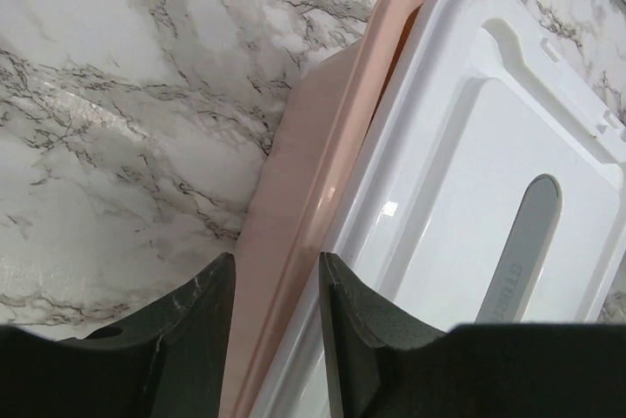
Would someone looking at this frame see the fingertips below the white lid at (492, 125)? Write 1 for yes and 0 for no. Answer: 1
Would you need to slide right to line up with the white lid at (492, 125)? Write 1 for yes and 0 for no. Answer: 1
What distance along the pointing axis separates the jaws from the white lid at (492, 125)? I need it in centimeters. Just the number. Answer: 7.0
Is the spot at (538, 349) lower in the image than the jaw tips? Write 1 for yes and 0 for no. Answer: 1
